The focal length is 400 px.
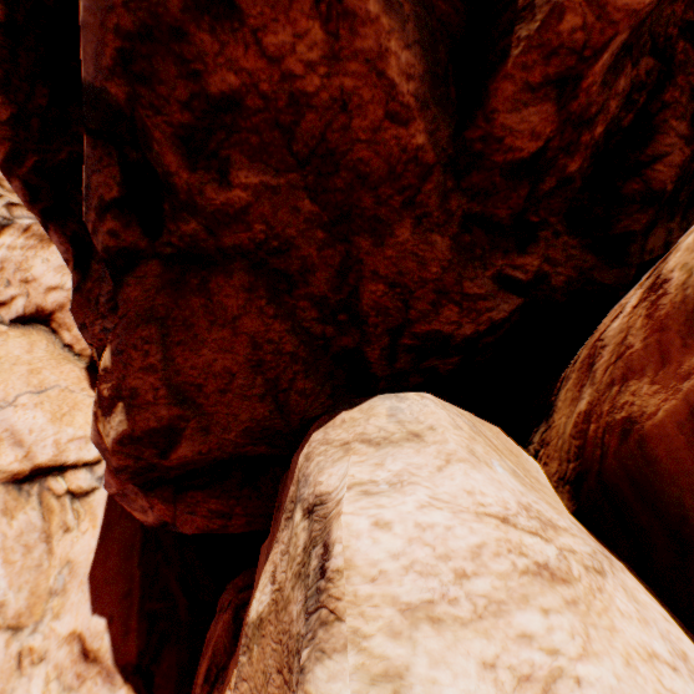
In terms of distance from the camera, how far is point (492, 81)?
3.49 meters

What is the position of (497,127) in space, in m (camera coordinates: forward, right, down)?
(3.68, 1.33, -1.95)

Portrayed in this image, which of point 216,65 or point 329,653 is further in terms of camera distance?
point 216,65

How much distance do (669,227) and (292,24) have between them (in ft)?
21.1

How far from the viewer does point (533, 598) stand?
1.79m

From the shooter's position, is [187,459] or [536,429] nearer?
[536,429]

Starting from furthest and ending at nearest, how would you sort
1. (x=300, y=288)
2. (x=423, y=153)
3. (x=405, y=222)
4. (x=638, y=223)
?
(x=638, y=223), (x=300, y=288), (x=405, y=222), (x=423, y=153)

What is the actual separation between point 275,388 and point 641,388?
332 cm

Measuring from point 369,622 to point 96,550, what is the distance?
10.8 metres

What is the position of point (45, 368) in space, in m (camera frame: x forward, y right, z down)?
(12.94, -10.15, 0.72)

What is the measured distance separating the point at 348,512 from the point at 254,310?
2884 mm

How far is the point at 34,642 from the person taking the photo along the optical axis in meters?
8.18

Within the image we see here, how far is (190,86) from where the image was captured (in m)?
2.98

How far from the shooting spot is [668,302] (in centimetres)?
248

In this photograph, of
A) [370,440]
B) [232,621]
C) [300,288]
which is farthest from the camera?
[232,621]

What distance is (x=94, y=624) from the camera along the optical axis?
7.97 metres

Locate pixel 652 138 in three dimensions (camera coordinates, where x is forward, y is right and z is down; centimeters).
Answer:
(463, 336, -229)

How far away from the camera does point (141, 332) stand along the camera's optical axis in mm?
4174

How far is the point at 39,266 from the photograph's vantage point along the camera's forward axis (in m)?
14.8

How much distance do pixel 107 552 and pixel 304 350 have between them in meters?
8.61

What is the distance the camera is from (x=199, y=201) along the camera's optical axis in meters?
3.54

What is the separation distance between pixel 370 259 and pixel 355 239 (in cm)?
26
